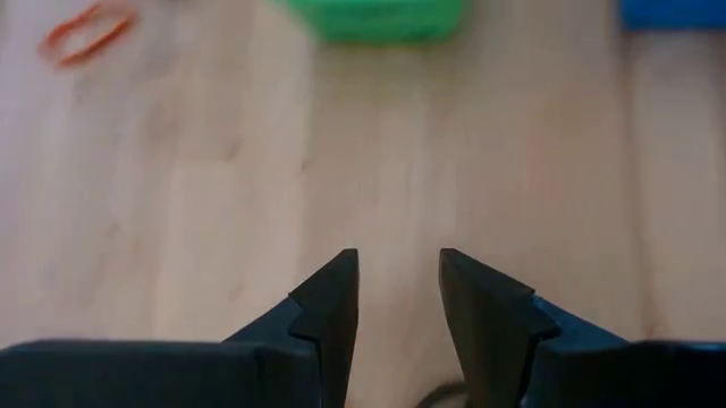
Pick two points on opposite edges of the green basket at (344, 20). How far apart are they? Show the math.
Physical size ≈ 9.1 cm
Edge pixels: (306, 21), (459, 21)
Size in pixels = 459 - 306 = 153 px
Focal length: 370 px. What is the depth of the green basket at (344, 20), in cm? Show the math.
Distance from the camera = focal length · physical size / size in pixels = 370 · 9.1 / 153 = 22.0 cm
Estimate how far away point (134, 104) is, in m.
0.264
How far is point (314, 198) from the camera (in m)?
0.229
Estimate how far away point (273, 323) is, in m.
0.063
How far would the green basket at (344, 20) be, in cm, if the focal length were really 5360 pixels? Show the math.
Distance from the camera = focal length · physical size / size in pixels = 5360 · 9.1 / 153 = 318.8 cm
